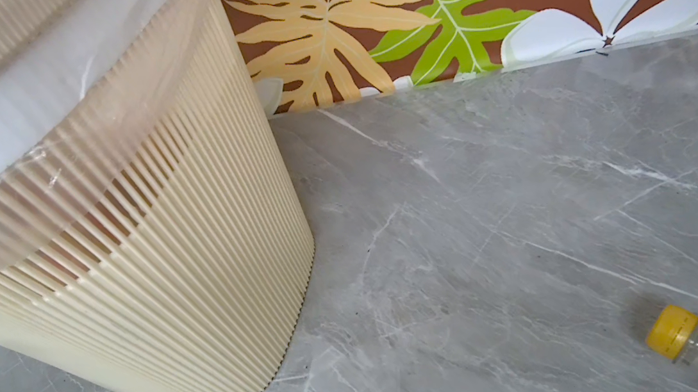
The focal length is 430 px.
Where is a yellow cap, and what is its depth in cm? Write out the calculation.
Position in the image: (677, 322)
Edges: (659, 352), (685, 309)
Size in pixels = √((685 − 659)² + (352 − 309)²) = 50 px
Actual size ≈ 2.9 cm
Depth = focal length × actual size ÷ size in pixels = 430 × 2.9 ÷ 50 = 24.9 cm
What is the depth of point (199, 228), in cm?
24.5
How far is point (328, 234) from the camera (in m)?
0.43
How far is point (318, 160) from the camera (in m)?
0.50
